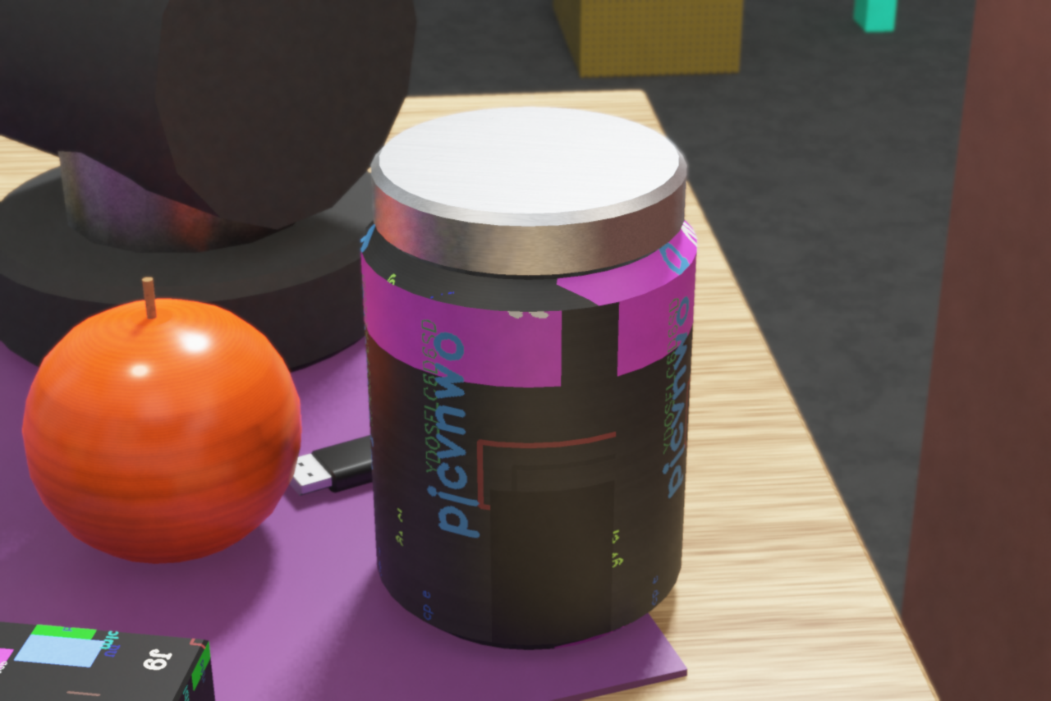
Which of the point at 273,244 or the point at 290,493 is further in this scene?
the point at 273,244

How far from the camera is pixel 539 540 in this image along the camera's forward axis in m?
0.37

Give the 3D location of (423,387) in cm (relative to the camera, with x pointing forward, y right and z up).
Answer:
(36.5, -2.2, -0.8)

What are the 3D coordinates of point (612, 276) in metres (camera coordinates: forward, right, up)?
(0.354, 0.018, 0.016)

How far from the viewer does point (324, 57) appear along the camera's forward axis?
19.65 inches

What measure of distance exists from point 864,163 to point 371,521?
267.5 centimetres

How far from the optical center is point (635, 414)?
36.9 centimetres

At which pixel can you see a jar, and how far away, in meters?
(529, 372), 0.355 meters

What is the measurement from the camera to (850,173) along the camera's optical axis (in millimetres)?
2968

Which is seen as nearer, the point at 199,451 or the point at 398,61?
the point at 199,451

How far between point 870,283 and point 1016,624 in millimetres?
1835

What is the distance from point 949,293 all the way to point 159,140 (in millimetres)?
482

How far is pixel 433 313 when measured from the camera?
1.165 ft

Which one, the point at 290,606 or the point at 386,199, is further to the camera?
the point at 290,606

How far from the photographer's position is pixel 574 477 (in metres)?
0.37

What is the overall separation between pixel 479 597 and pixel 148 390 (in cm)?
9.1

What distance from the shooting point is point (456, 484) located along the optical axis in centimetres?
37.2

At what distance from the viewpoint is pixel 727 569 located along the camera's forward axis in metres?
0.43
